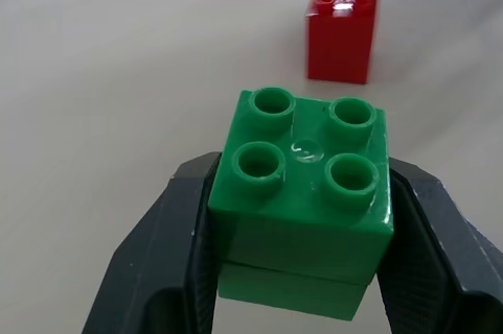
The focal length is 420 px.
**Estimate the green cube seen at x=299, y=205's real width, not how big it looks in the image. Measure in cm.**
3 cm

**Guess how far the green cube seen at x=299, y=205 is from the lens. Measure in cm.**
7 cm

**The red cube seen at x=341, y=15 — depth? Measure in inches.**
8 in

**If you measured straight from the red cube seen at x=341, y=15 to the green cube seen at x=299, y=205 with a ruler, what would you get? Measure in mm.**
145 mm

